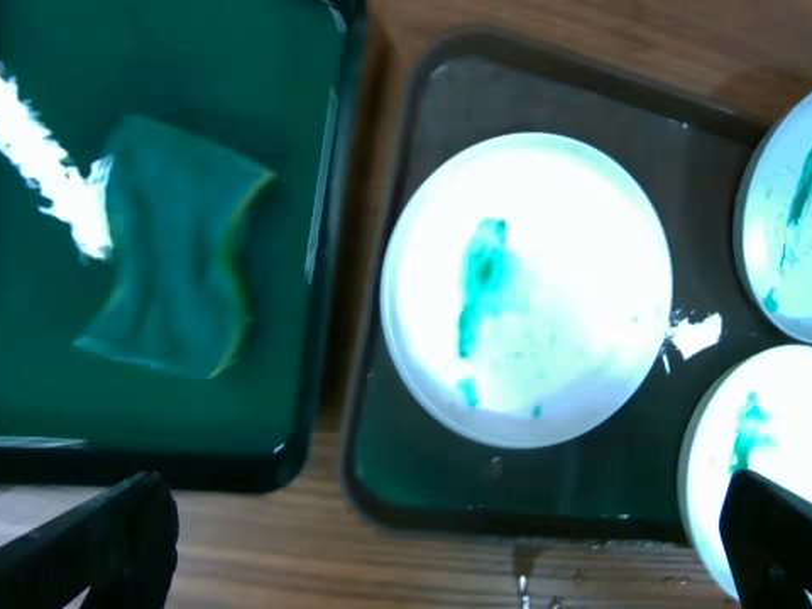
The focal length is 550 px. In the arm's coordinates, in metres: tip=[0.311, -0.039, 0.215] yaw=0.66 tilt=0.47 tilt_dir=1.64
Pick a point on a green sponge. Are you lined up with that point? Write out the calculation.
Green sponge: pixel (171, 320)
Where the gripper would land: (341, 336)
Error right in the picture ~ -0.088 m
Error up in the picture ~ 0.010 m
Picture right, in the arm's axes = (cos(yaw), sin(yaw)) = (cos(0.66), sin(0.66)) = (0.790, 0.613)
Picture up, in the arm's axes = (-sin(yaw), cos(yaw)) = (-0.613, 0.790)
Move = error right * picture right + error up * picture up = -0.088 * (0.790, 0.613) + 0.010 * (-0.613, 0.790) = (-0.076, -0.046) m
Target = tip + move = (0.311, -0.039) + (-0.076, -0.046) = (0.235, -0.085) m
Distance to move = sqrt((-0.076)**2 + (-0.046)**2) = 0.089 m
Lined up (within 0.02 m)? 0.089 >= 0.02, so no
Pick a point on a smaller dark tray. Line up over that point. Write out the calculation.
Smaller dark tray: pixel (586, 489)
Where the gripper would land: (341, 336)
Error right in the picture ~ 0.161 m
Error up in the picture ~ -0.109 m
Picture right, in the arm's axes = (cos(yaw), sin(yaw)) = (cos(0.66), sin(0.66)) = (0.790, 0.613)
Picture up, in the arm's axes = (-sin(yaw), cos(yaw)) = (-0.613, 0.790)
Move = error right * picture right + error up * picture up = 0.161 * (0.790, 0.613) + (-0.109) * (-0.613, 0.790) = (0.194, 0.013) m
Target = tip + move = (0.311, -0.039) + (0.194, 0.013) = (0.505, -0.026) m
Distance to move = sqrt(0.194**2 + 0.013**2) = 0.194 m
Lined up before the move (within 0.02 m)? 0.194 >= 0.02, so no
